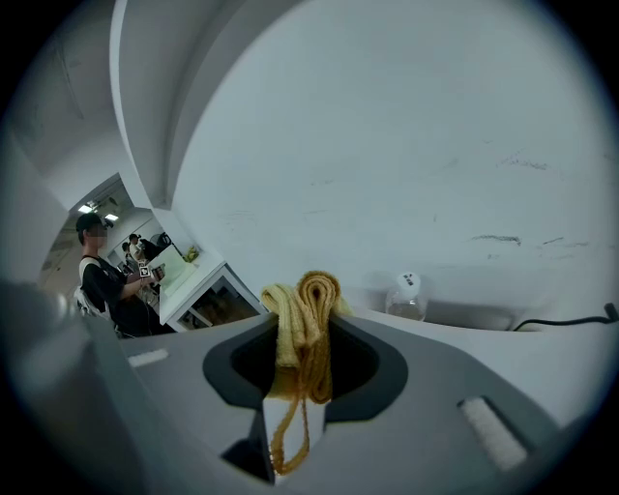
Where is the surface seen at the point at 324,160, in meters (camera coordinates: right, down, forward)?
(0.023, -0.119, 0.191)

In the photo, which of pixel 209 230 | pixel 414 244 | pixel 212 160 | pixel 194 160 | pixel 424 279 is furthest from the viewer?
pixel 209 230

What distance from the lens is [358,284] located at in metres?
0.32

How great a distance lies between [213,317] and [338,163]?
7.382ft

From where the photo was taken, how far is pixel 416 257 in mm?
202

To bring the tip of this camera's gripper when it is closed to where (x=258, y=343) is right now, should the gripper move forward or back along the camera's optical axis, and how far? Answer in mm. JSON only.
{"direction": "back", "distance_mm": 36}

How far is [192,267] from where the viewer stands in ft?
3.63

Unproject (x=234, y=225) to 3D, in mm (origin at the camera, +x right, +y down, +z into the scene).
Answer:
(-270, -67, 497)

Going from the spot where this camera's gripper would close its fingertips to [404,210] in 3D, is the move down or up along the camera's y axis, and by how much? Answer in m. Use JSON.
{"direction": "up", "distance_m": 0.099}

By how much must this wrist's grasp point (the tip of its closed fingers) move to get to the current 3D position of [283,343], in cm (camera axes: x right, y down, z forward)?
(-0.9, 1.0, -2.6)

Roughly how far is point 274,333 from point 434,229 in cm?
22.3

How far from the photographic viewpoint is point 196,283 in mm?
843

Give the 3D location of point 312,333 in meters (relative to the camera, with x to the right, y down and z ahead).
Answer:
(0.003, 0.058, 0.087)

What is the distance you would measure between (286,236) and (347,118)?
273 mm

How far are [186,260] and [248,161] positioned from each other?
1.62 m

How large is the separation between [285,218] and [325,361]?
0.911 feet

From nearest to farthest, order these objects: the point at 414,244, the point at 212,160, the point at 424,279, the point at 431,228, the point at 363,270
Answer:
1. the point at 431,228
2. the point at 414,244
3. the point at 424,279
4. the point at 363,270
5. the point at 212,160

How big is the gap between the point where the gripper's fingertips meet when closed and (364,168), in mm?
182

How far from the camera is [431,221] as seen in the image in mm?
159

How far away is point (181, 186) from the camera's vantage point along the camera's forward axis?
2.053ft

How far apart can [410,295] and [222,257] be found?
108.6 centimetres

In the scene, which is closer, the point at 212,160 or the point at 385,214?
the point at 385,214

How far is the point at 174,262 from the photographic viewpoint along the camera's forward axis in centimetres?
118.1

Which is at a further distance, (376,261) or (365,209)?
(376,261)

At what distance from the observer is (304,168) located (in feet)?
0.71

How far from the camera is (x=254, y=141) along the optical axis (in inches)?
8.92

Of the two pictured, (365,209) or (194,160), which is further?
(194,160)
